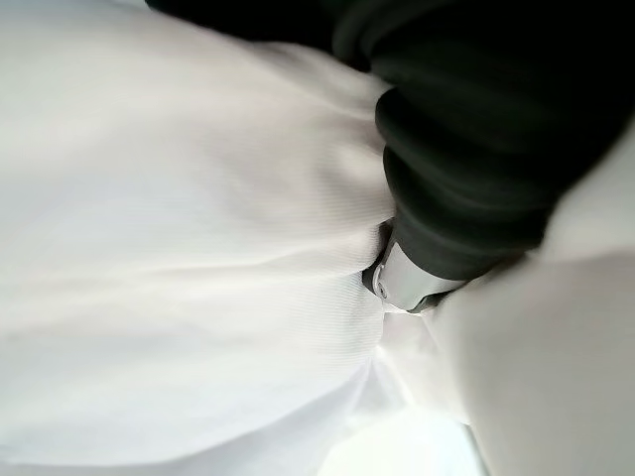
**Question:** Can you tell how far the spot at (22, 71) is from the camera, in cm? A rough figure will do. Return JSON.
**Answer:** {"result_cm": 9}

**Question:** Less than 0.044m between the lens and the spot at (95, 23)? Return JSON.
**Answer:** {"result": false}

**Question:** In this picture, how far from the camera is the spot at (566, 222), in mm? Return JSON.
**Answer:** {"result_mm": 68}

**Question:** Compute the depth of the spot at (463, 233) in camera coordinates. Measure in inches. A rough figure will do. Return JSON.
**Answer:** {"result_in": 3}

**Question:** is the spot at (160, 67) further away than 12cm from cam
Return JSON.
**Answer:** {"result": false}

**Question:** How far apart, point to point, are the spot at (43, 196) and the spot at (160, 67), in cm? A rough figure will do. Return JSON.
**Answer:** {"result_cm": 6}

